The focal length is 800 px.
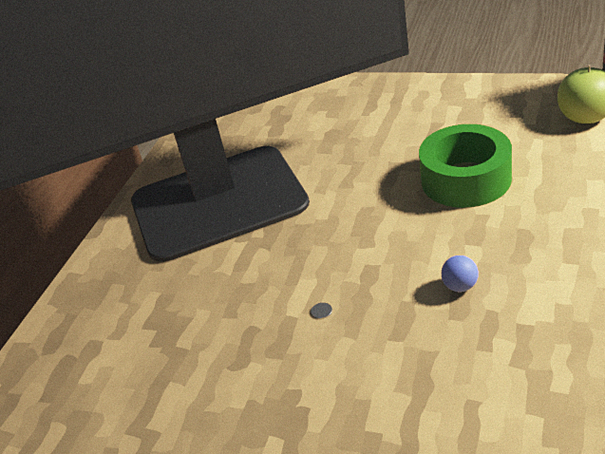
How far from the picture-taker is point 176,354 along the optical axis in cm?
88.2

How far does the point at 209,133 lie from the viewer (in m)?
1.027

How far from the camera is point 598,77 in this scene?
1.042 m

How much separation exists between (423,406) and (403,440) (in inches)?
1.70

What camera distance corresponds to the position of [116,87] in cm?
93.8

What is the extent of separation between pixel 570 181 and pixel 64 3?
63.1 centimetres

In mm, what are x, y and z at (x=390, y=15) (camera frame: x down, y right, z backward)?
(-265, 111, -1009)

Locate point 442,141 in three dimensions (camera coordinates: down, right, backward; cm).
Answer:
(-11.0, 17.9, -103.1)

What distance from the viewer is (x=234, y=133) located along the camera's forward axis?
1.215 metres

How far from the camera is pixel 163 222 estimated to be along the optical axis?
1055 mm

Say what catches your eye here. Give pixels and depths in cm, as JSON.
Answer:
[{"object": "coin", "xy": [321, 311], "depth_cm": 89.4}, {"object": "ball", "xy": [459, 274], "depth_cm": 85.9}, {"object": "monitor", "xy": [126, 86], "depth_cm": 94.2}]

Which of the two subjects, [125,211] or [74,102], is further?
[125,211]

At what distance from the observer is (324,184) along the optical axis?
1077 mm

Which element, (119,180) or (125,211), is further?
(119,180)

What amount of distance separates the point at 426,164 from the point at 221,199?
0.276 metres

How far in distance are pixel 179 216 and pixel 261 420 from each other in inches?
14.10

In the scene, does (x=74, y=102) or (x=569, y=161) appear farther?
(x=569, y=161)

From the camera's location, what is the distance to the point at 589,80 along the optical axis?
1.041 meters
